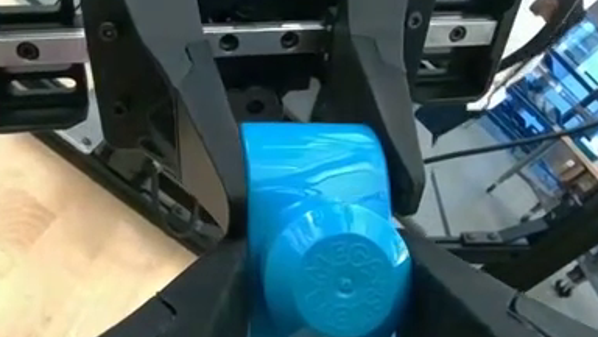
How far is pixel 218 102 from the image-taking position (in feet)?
0.397

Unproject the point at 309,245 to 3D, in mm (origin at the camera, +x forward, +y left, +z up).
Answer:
(86, -2, -13)

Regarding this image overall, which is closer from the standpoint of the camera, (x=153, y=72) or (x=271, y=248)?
(x=271, y=248)

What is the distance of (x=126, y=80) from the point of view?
14.6cm

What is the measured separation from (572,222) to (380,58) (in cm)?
40.7

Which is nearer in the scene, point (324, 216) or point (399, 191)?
point (324, 216)

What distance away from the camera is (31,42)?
0.142 m

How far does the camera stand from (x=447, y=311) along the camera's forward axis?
7.6 centimetres

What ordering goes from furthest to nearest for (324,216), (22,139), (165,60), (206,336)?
1. (22,139)
2. (165,60)
3. (324,216)
4. (206,336)

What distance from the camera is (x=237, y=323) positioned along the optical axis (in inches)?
3.30

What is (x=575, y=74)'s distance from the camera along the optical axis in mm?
4482

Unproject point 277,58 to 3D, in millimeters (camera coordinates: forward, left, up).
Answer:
(169, 7, 37)

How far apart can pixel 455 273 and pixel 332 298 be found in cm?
2.1

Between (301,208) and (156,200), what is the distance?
426 mm

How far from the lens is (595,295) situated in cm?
386.5

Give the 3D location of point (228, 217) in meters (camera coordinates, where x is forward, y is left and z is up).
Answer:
(0.108, 0.015, -0.010)

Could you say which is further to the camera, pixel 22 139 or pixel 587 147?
pixel 587 147

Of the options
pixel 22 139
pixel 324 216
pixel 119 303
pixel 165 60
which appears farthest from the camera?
pixel 22 139

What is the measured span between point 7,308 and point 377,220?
0.351m

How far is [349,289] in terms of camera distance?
0.288ft

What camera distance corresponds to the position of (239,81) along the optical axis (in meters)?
0.172

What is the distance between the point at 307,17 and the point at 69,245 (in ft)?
1.123
